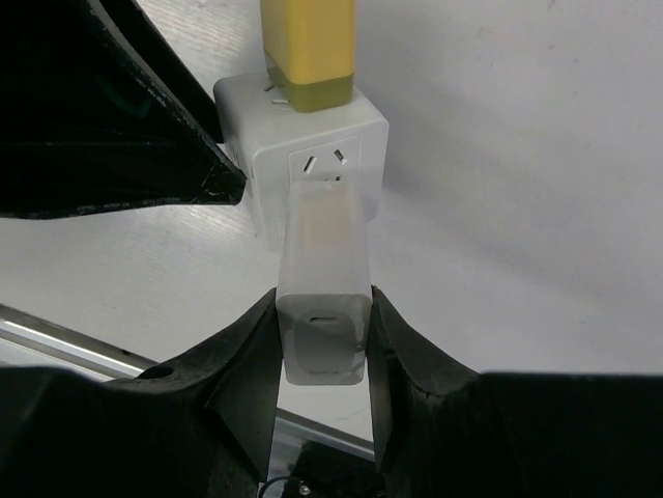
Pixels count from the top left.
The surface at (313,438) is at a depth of 35.8 centimetres.
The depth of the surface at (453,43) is 28.4 centimetres.
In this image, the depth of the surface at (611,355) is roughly 33.8 centimetres.
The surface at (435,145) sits 30.0 centimetres from the camera.
